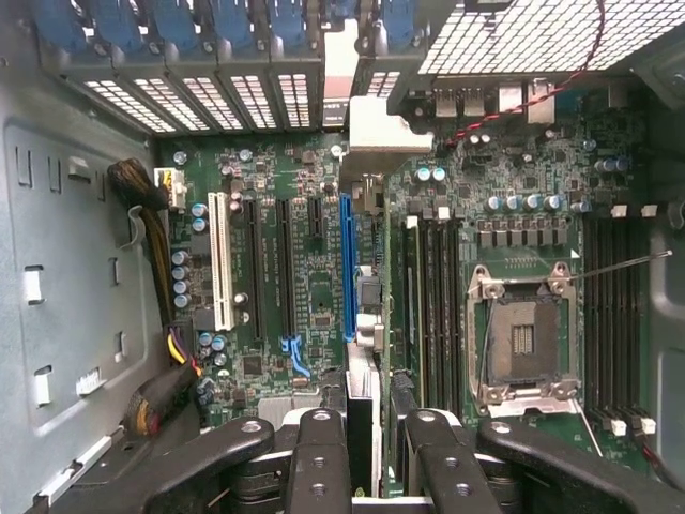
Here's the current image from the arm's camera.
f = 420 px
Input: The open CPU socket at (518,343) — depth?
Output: 284 millimeters.
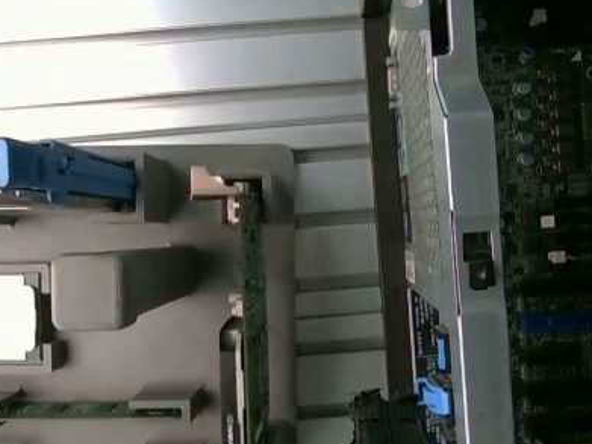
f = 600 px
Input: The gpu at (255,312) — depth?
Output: 312 millimeters.
